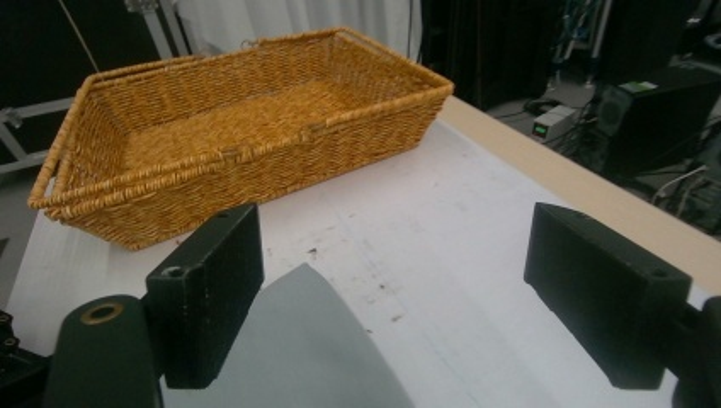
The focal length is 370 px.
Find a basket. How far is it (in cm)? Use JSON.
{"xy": [196, 135], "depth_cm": 53.0}
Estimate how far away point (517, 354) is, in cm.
25.3
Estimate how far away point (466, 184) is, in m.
0.40
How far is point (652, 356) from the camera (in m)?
0.07
